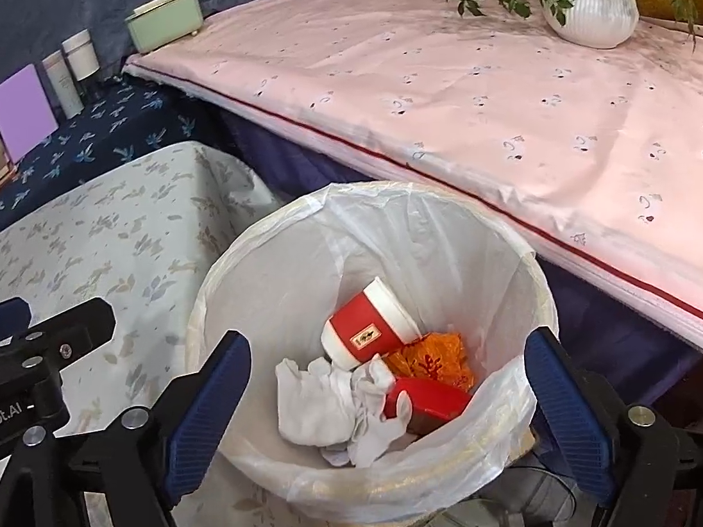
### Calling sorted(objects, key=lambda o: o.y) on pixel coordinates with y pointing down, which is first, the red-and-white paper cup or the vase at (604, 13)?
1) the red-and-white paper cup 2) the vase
2)

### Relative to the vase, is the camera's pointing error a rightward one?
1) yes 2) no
2)

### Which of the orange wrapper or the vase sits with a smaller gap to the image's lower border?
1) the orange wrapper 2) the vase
1)

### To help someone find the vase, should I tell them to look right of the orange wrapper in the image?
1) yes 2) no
1)

